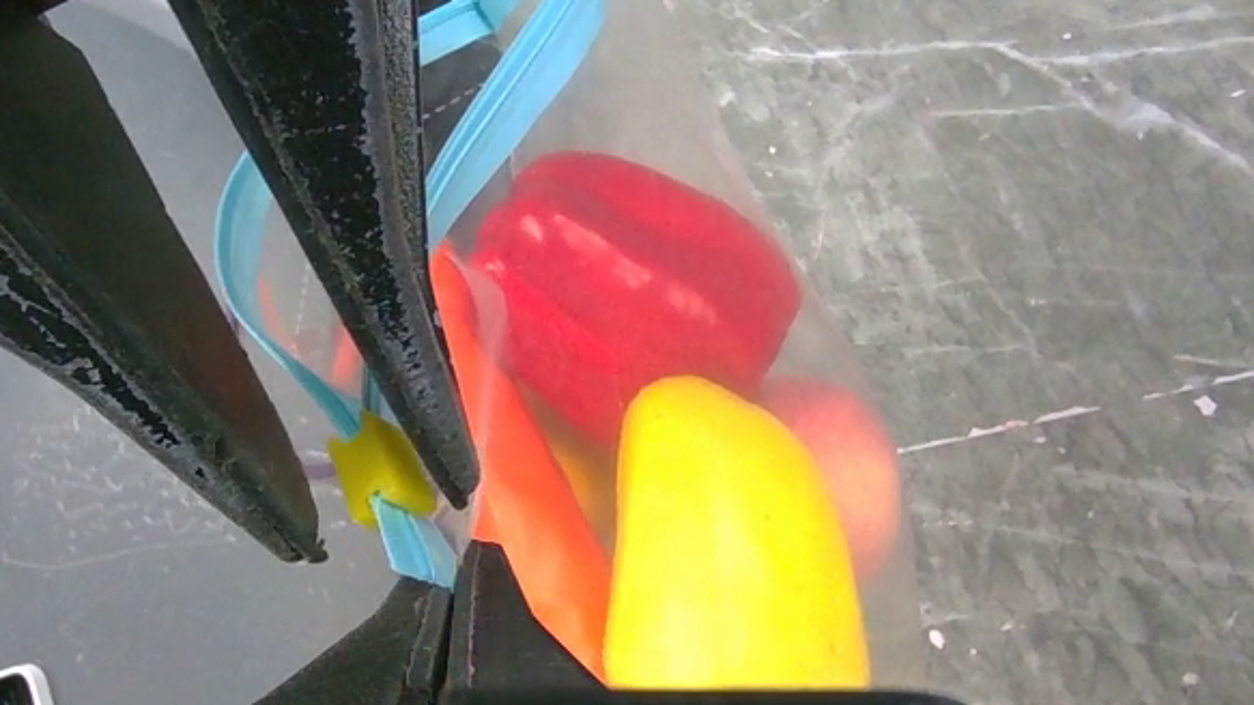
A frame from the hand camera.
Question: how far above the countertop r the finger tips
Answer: roughly 31.7 centimeters

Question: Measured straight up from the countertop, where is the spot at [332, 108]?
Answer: roughly 38.2 centimeters

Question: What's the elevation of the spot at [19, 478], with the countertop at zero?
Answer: roughly 0.0 centimeters

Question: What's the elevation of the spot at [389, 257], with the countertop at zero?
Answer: roughly 37.0 centimeters

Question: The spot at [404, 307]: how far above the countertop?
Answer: roughly 36.5 centimeters

